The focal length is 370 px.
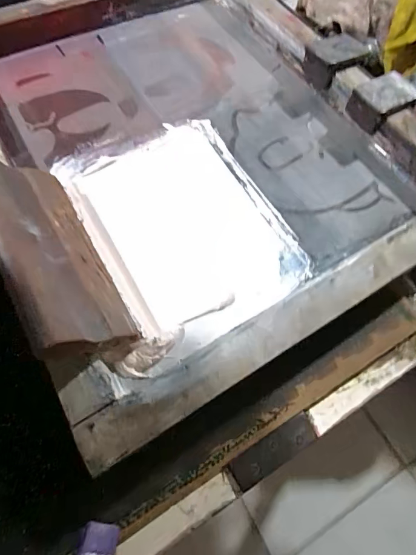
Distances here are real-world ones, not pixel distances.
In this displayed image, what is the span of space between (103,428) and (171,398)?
0.173 feet

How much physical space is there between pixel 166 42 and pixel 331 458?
999mm

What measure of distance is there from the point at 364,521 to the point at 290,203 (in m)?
0.89

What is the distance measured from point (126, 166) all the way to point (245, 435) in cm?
31.9

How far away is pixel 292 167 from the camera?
0.44 m

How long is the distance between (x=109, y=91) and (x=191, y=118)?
123mm

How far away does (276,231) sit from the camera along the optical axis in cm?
40.6

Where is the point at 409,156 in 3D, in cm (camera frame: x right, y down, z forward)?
(24.6, -14.9, 42.8)

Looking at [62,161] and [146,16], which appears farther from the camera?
[146,16]

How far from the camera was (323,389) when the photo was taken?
0.34 meters

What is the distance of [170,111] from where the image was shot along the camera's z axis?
1.586 feet

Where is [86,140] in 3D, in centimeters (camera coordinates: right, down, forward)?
(-15.0, -17.5, 45.7)

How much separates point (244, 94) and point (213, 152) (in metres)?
0.12

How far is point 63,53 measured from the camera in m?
0.52

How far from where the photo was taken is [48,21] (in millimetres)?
512

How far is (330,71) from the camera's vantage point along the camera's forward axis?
0.46 meters

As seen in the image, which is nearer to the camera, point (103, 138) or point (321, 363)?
point (321, 363)

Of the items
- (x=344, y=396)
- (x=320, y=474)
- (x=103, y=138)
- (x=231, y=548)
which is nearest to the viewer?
(x=344, y=396)

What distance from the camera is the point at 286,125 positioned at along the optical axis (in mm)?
474

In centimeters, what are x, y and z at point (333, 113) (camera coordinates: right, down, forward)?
(17.6, -23.0, 48.8)

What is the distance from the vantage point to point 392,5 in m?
0.49

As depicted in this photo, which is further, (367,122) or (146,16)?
(146,16)

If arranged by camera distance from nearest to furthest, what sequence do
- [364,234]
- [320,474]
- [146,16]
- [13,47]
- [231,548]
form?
[364,234] → [13,47] → [146,16] → [231,548] → [320,474]
